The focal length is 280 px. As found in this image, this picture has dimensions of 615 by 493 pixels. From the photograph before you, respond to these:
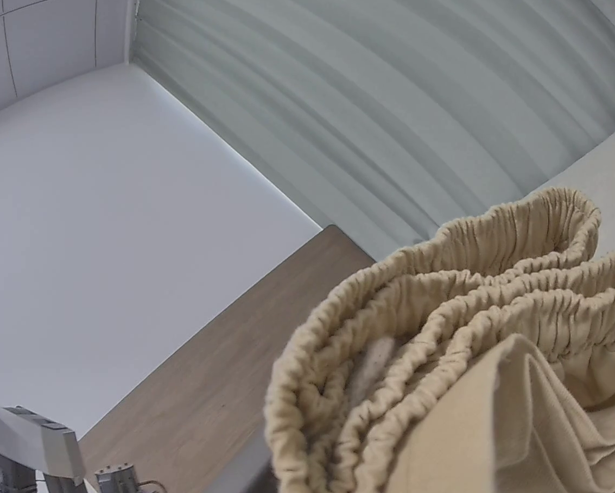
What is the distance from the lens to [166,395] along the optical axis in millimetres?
819

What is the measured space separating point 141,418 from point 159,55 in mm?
2071

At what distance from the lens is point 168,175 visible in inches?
55.58

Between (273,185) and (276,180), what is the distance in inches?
2.66

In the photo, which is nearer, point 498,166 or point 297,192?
point 498,166

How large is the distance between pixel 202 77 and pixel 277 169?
0.732 metres

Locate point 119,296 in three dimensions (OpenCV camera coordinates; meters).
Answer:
(-0.747, 0.178, 0.999)

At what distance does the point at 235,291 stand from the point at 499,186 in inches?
44.50

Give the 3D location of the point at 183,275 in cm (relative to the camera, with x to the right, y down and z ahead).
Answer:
(-52.2, 11.4, 114.2)

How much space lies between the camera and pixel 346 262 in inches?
54.44

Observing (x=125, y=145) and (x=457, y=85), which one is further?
(x=125, y=145)

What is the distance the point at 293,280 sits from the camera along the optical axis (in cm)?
123.7

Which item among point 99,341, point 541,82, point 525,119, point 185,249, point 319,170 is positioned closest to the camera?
point 541,82

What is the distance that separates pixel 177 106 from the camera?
67.82 inches

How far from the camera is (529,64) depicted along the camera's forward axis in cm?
63.6

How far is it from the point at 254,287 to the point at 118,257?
0.604 m

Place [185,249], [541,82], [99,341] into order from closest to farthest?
[541,82]
[99,341]
[185,249]

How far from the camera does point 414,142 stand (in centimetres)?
103.1

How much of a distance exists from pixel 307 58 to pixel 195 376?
1320 mm

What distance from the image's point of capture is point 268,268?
1.298 meters

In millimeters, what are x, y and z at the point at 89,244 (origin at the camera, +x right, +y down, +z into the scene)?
(-947, -34, 1071)

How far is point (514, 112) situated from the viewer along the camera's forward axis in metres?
0.750

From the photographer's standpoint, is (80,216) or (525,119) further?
(80,216)
